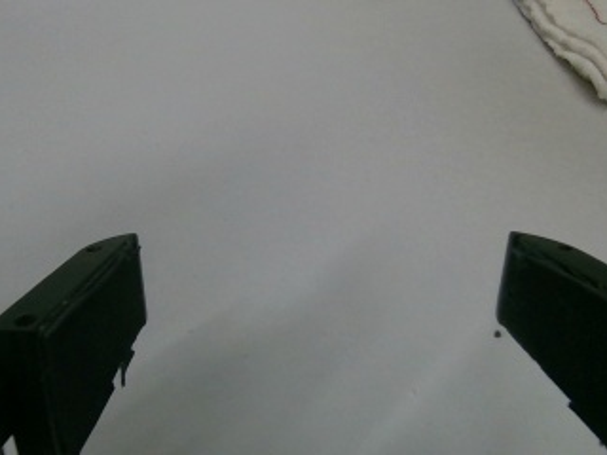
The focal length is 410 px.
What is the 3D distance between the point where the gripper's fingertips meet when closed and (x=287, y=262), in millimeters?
41

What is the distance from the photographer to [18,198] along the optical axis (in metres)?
0.150

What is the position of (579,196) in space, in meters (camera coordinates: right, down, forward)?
(0.130, -0.015, 0.202)

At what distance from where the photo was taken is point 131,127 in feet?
0.596

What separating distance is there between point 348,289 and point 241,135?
0.088 m

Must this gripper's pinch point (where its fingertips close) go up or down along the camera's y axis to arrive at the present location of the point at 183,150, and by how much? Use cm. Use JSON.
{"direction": "up", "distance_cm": 4.1}

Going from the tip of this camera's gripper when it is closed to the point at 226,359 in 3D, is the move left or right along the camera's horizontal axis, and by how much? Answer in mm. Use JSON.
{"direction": "left", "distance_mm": 27}

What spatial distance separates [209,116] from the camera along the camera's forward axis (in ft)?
0.637

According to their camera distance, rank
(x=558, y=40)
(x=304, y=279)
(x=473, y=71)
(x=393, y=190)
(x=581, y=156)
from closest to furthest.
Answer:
1. (x=304, y=279)
2. (x=393, y=190)
3. (x=581, y=156)
4. (x=473, y=71)
5. (x=558, y=40)

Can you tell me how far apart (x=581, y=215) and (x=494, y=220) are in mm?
45

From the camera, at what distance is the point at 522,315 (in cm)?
8.9

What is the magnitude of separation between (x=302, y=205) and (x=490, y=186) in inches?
3.57

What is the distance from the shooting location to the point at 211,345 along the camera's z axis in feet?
0.428

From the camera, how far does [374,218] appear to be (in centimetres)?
17.3

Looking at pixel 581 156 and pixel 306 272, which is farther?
pixel 581 156

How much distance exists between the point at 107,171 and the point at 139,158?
0.014 m

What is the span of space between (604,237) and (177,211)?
0.184 meters

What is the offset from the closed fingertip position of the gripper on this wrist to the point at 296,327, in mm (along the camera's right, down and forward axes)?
(-5, 26, 25)

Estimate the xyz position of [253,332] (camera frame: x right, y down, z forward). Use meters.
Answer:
(-0.017, 0.035, 0.135)

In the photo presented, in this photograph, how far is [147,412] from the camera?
0.116 metres

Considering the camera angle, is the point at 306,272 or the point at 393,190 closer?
the point at 306,272

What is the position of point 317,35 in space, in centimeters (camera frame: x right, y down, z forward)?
(0.8, -11.8, 25.3)

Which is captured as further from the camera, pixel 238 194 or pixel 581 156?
pixel 581 156

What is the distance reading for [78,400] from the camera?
6.5cm

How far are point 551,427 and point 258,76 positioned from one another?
19.5cm

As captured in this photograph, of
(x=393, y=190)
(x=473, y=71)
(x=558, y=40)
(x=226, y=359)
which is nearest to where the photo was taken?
(x=226, y=359)

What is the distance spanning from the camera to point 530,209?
0.626ft
